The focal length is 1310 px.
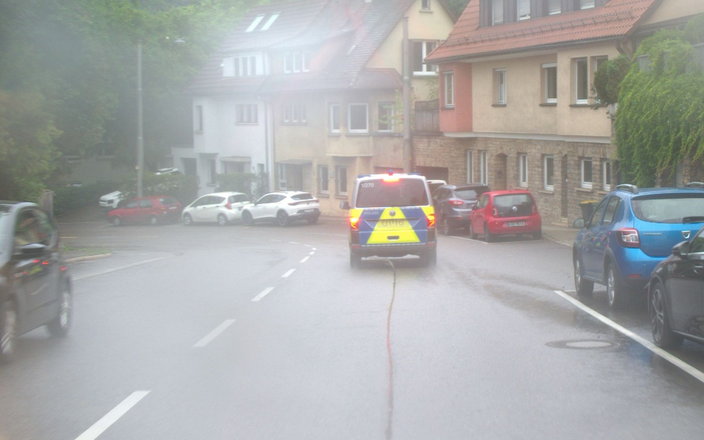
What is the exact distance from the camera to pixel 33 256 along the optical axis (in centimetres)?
1231

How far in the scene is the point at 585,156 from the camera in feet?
133

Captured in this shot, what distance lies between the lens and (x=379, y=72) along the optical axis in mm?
57954

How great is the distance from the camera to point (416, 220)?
87.5 ft

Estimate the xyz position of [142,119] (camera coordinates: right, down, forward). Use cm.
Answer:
(-1256, -599, 7828)

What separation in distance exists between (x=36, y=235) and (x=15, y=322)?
2743 mm

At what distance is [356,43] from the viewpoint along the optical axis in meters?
61.4

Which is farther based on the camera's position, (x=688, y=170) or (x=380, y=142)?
(x=380, y=142)

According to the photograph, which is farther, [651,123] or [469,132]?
[469,132]

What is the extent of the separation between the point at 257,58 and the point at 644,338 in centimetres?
5447

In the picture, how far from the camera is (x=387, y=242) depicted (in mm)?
26625

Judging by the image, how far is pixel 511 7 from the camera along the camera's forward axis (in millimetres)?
48347

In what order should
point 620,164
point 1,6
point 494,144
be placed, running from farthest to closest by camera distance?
1. point 494,144
2. point 620,164
3. point 1,6

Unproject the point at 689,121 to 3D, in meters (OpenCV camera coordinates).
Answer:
(6.79, -1.97, 26.26)

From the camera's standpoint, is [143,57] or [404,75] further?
[143,57]

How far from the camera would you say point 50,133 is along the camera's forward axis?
33.3 meters

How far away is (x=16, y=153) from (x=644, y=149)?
14702 mm

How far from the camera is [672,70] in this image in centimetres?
2946

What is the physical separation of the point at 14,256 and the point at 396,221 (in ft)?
49.3

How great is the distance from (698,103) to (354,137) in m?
33.8

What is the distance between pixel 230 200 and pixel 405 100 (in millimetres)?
9625

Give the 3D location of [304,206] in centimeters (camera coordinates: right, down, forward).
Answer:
(-207, -58, 5693)

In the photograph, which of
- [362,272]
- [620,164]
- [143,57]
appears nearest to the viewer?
[362,272]
